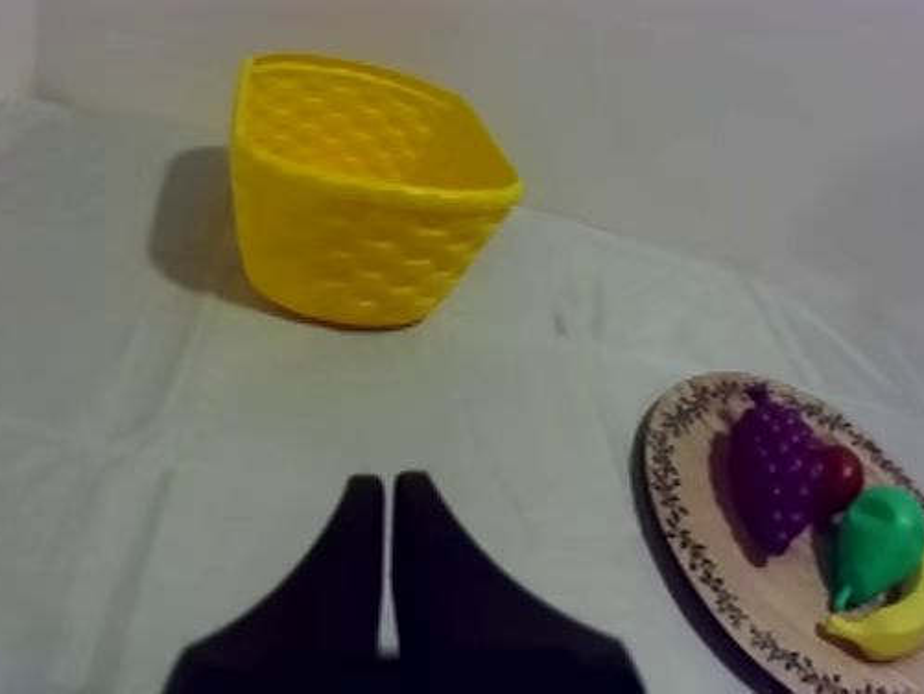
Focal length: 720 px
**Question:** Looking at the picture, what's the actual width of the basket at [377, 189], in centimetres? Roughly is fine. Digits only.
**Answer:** 17

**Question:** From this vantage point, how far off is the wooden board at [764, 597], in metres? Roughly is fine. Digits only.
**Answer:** 0.37

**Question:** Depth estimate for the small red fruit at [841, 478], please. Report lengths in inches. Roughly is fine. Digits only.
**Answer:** 16

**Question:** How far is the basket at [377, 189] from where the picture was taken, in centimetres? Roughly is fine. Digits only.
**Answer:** 40

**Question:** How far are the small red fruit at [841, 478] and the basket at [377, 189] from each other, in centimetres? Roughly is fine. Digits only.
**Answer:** 37

